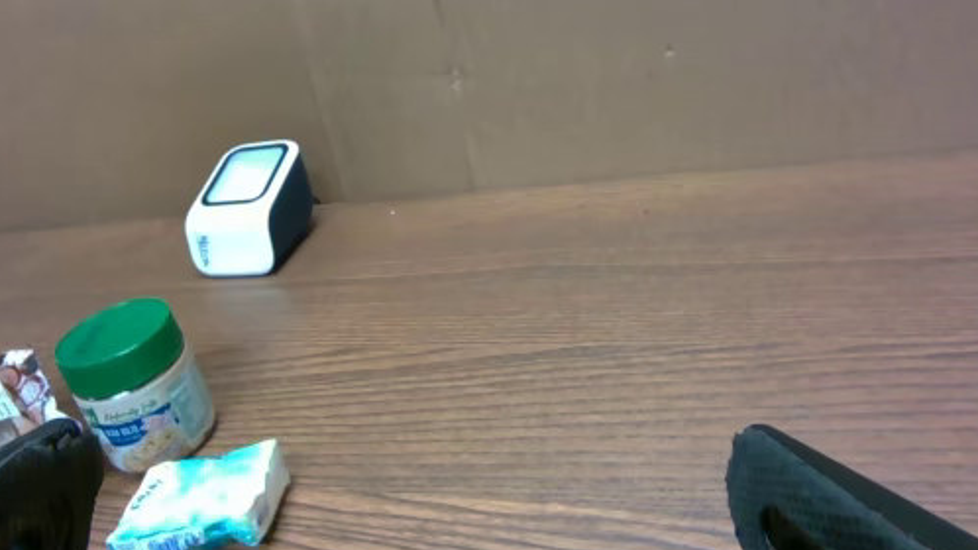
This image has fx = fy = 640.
**Question:** A gripper heading camera-right to come level with the green-lidded jar at (128, 368) halts here. Which error is this, overshot or stopped short?
**Answer:** overshot

**Question:** Sweeping your eyes across from the left edge, would the small teal packet at (203, 505) be seen after or before the midpoint?
**Answer:** before

**Question:** The green-lidded jar at (128, 368) would fall on which page of a book spread, left or right, if the image is printed as-is?
**Answer:** left

